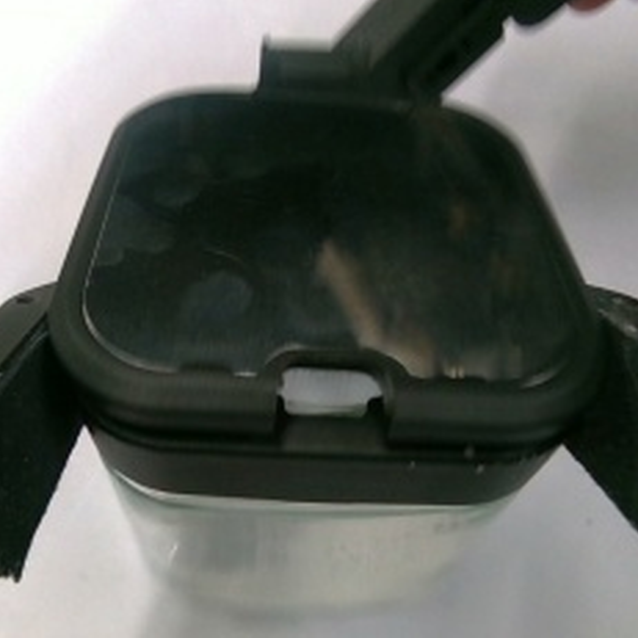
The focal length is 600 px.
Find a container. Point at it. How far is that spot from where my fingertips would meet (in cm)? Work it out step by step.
Where the fingertips would meet: pixel (308, 340), depth ≈ 11.2 cm
Container: pixel (319, 390), depth ≈ 7.7 cm
Ahead = object depth - fingertip depth = 7.7 - 11.2 = -3.5 cm
Right of the fingertips ≈ -0.2 cm
Down from the fingertips ≈ 0.4 cm
Distance = sqrt(ahead^2 + right^2 + down^2) = sqrt((-3.5)^2 + (-0.2)^2 + 0.4^2) = 3.5 cm
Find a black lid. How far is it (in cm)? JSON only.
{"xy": [316, 252], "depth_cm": 8.6}
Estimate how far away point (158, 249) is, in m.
0.086
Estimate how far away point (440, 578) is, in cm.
15.3
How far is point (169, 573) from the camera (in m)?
0.141
